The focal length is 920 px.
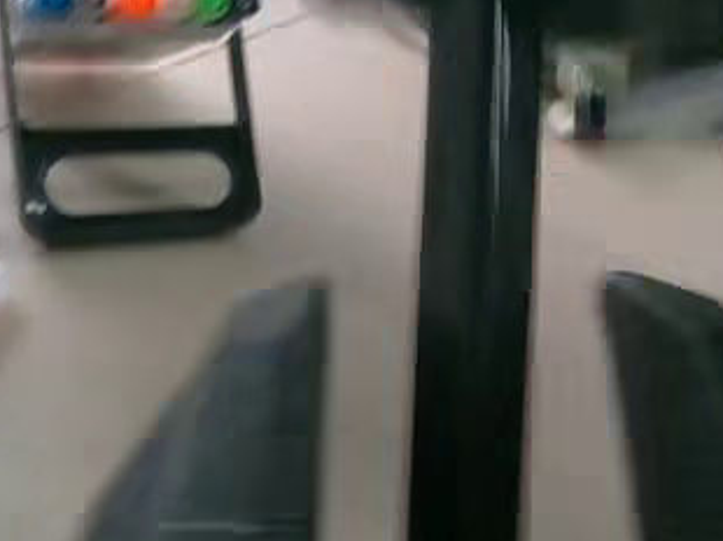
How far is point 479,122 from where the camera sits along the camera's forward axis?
0.098 meters

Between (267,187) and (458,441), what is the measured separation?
258 mm

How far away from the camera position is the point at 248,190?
31.6 cm

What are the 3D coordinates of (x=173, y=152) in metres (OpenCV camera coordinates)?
(-0.064, -0.040, 0.316)

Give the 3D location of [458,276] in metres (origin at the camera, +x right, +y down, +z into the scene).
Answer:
(0.010, 0.001, 0.095)

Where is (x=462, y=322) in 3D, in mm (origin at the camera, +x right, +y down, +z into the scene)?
(10, 5, 93)

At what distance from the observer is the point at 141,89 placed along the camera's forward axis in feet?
1.288

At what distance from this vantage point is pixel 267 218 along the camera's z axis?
321mm

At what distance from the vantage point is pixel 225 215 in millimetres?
304

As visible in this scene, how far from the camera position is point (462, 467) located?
0.296 ft

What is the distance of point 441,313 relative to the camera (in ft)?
0.311

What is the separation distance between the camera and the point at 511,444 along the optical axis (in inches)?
3.60

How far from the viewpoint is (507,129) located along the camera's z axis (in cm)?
9.9
